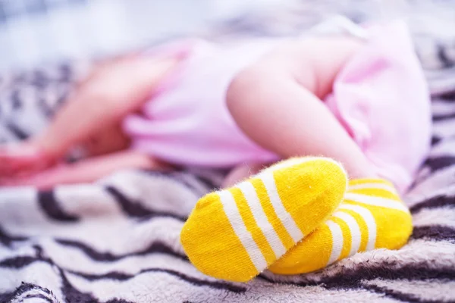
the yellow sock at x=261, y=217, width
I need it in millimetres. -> 49
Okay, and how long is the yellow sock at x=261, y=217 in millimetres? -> 104
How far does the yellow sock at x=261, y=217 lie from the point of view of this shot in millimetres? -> 346
